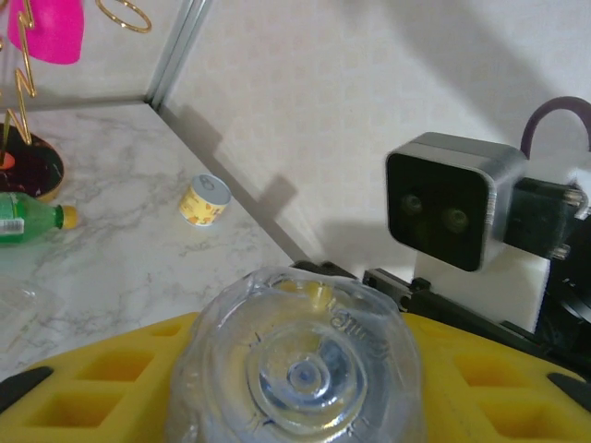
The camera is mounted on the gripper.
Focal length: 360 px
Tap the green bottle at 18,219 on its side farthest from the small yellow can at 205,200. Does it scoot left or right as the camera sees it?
Right
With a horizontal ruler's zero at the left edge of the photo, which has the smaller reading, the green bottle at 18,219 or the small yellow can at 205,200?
The green bottle
